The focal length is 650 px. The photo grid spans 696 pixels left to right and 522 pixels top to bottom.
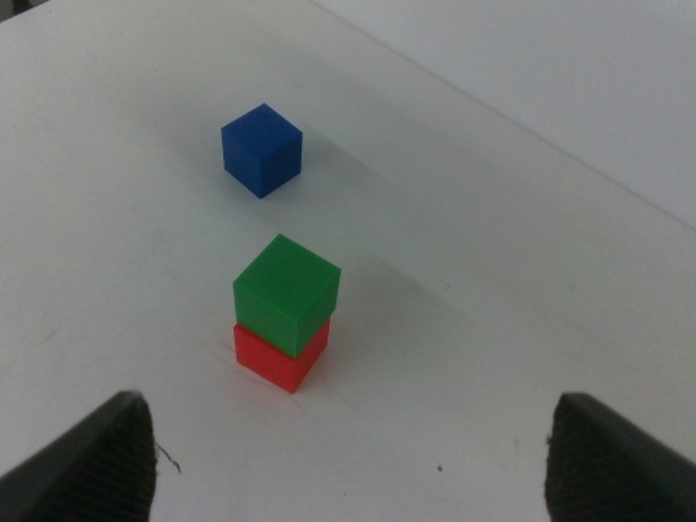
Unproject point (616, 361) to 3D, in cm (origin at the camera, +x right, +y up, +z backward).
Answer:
(20.8, -7.8, -52.2)

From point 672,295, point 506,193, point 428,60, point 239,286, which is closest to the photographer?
point 239,286

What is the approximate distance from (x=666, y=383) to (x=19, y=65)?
0.66 m

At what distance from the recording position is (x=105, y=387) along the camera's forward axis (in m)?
0.46

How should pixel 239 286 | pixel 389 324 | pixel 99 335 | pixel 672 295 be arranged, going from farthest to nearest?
pixel 672 295, pixel 389 324, pixel 99 335, pixel 239 286

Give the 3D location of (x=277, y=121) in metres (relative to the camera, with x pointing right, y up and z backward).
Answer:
(-0.060, 0.120, -0.561)

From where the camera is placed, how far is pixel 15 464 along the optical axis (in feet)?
1.38

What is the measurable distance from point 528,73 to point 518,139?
6.4cm

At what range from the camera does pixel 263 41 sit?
28.35 inches

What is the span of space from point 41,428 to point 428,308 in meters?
0.30

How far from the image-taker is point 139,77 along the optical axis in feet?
2.18

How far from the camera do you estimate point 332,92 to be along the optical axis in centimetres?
68.2

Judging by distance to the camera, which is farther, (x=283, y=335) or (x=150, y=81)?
(x=150, y=81)

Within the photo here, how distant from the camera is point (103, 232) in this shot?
1.773ft

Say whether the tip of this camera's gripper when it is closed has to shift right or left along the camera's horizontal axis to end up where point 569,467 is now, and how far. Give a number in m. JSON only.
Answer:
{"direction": "right", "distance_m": 0.036}

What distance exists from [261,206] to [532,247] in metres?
0.24

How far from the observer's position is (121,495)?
0.10 m

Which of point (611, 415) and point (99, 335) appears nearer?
point (611, 415)

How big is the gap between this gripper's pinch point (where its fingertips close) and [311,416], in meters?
0.35

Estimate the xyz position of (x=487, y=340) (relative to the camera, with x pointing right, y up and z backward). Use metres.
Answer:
(0.109, -0.062, -0.521)

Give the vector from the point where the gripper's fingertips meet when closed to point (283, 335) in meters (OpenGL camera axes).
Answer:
(-0.042, -0.015, -0.300)

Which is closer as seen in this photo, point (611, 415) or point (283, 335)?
point (611, 415)

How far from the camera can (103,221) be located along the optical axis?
548 millimetres

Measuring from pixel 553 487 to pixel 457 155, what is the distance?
1.801ft

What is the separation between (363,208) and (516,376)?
0.20 meters

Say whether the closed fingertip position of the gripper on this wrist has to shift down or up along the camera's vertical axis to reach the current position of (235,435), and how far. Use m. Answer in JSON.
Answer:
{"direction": "down", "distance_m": 0.088}

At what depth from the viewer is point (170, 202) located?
22.37 inches
